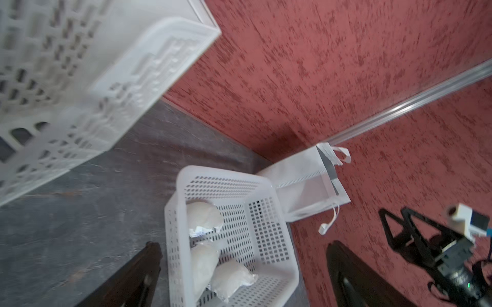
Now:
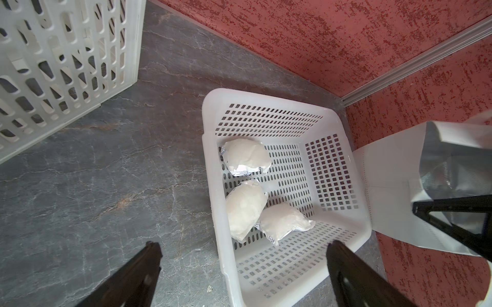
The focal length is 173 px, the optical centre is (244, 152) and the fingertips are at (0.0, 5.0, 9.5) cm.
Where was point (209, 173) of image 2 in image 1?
[180, 241]
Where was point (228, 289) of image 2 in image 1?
out of view
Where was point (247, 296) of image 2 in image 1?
out of view
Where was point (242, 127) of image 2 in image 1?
[200, 192]
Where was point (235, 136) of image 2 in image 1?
[194, 199]
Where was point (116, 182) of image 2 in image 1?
[72, 252]
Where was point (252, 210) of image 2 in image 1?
[207, 269]
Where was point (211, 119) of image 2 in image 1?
[182, 191]
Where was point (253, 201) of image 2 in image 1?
[207, 261]
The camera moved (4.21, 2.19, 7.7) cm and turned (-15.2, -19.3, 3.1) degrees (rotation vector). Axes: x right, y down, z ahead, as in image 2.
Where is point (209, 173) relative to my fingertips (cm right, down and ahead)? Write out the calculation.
Same point in image 1: (180, 241)
Lens distortion: small
Corrected for the turn = (180, 241) rotated by (15.2, 19.3, -3.1) degrees = (247, 187)
Disparity in x = 247 − 209 = 38 px
Pixels from centre = 247 − 244 = 3 px
Depth = (focal length × move right − pixels from centre × move ahead) ÷ disparity = (173 × 4.21 − 3 × 7.7) ÷ 38 = (728.33 − 23.1) ÷ 38 = 705.23 ÷ 38 = 18.6 cm
Right of the camera = (x − centre x) × depth ÷ focal length = (209 − 244) × 18.6 ÷ 173 = -3.8 cm
Down from the camera = (y − centre y) × depth ÷ focal length = (173 − 152) × 18.6 ÷ 173 = 2.3 cm
From the fingertips = (right, down, depth) − fingertips = (-3.8, 2.3, 18.6) − (0.0, 5.0, 9.5) = (-3.8, -2.7, 9.1) cm
Between the fingers? no
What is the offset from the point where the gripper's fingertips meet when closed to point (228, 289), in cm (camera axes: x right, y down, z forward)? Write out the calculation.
Same point in image 1: out of view, so can't triangulate
Depth by eye ≈ 17.1 cm
Right of the camera ≈ -1.5 cm
Down from the camera ≈ 12.8 cm
From the fingertips = (right, down, depth) − fingertips = (-1.5, 12.8, 17.1) − (0.0, 5.0, 9.5) = (-1.5, 7.8, 7.6) cm
Between the fingers? no
